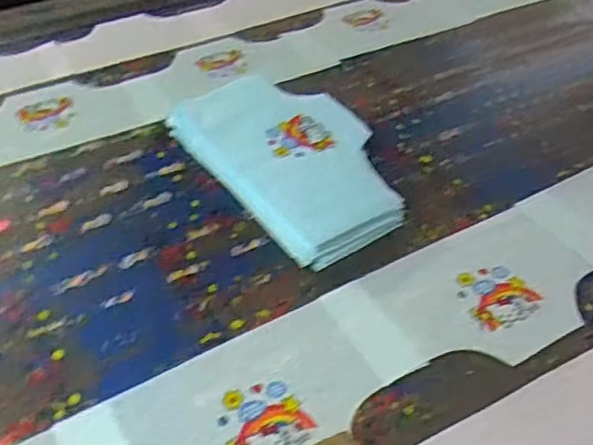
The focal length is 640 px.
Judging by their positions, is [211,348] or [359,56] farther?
[359,56]

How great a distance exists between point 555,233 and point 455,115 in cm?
24.8

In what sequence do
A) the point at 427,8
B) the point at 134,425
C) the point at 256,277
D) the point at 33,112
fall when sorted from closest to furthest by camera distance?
the point at 134,425
the point at 256,277
the point at 33,112
the point at 427,8

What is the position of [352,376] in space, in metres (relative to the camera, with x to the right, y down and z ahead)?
(0.053, 0.145, 0.604)

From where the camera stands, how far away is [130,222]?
759mm

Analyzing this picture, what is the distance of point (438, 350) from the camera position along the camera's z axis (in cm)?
62.5

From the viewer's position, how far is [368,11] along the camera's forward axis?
3.667ft

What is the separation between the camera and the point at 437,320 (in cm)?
64.9

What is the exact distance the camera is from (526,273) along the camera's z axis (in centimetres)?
69.2

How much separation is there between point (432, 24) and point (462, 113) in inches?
10.31

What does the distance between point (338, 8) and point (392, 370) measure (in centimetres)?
73.0

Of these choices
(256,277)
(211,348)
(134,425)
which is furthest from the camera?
(256,277)

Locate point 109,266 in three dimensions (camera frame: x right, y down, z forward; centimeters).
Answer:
(-20.7, 4.9, 70.9)

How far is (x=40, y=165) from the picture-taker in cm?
82.8

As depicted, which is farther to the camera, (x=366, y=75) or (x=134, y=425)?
(x=366, y=75)

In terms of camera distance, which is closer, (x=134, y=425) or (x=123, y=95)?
(x=134, y=425)

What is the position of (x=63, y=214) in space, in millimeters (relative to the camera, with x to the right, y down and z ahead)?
(-278, -10, 767)

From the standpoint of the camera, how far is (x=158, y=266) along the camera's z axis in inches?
27.93

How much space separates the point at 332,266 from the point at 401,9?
61.7 centimetres

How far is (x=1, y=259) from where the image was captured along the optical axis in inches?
28.06

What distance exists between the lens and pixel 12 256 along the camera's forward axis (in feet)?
2.350

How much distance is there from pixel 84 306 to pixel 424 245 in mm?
376

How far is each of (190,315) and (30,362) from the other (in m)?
0.158
